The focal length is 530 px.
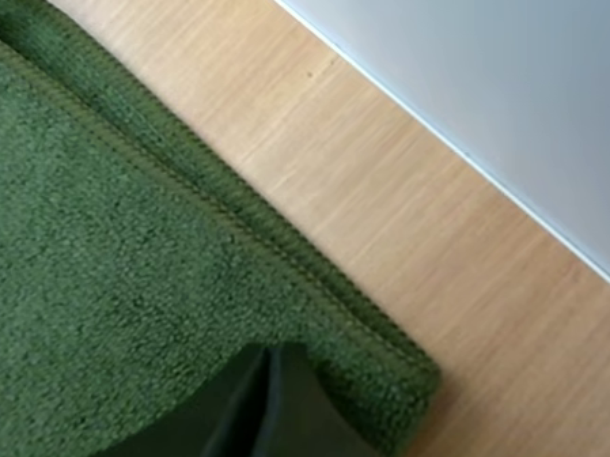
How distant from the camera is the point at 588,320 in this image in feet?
0.367

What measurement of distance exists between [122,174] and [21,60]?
1.98 inches

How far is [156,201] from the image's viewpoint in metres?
0.137

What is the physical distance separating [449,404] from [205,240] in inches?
2.71

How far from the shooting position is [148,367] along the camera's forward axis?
127mm

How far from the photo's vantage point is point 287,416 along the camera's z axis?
81 millimetres

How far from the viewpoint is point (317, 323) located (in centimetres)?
12.0

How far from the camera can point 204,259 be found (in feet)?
0.429

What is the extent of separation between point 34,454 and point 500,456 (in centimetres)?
10.6

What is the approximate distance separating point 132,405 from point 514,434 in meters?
0.086

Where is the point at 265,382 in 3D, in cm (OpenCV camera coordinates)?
(-0.7, 2.9, 10.1)

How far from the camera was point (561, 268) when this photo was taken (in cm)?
11.6

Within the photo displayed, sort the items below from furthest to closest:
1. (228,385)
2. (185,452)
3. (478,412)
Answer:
(478,412) → (228,385) → (185,452)

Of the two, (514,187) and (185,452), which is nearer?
(185,452)

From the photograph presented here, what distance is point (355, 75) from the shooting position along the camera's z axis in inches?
5.53

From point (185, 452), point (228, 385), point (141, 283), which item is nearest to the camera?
point (185, 452)

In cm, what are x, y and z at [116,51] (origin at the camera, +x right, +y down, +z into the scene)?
(-5.7, -5.3, 16.1)

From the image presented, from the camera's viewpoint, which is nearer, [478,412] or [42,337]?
[478,412]

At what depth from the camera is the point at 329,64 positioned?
14.3 cm

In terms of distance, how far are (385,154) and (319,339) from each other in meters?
0.049

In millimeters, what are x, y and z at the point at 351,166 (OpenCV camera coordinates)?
(12, -16, 134)

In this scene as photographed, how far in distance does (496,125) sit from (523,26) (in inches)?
1.11

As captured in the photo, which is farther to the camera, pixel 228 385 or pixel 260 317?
pixel 260 317
